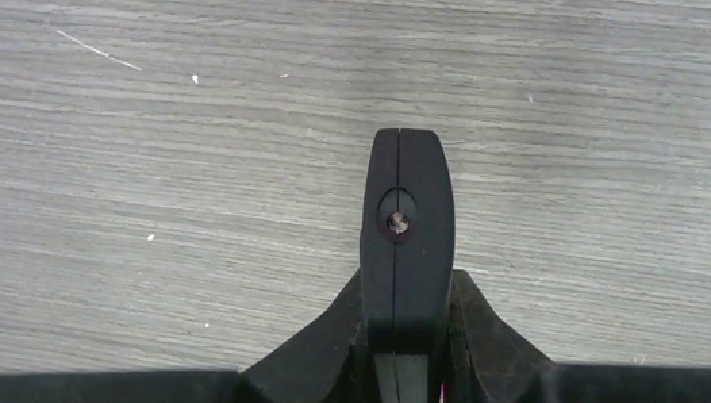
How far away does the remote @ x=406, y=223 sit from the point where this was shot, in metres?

0.085m

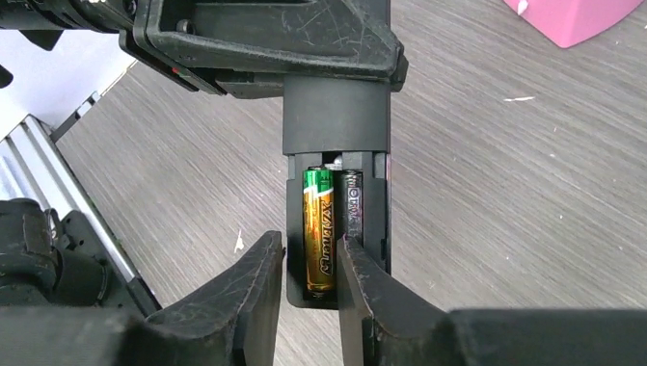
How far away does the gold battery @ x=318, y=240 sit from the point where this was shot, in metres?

0.141m

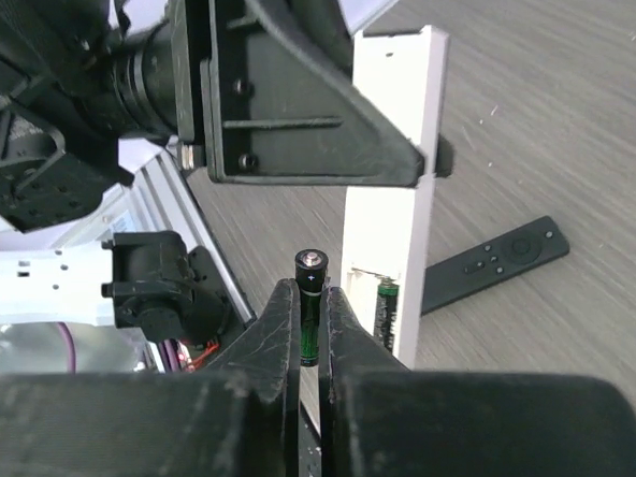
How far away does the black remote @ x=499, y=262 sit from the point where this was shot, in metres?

0.400m

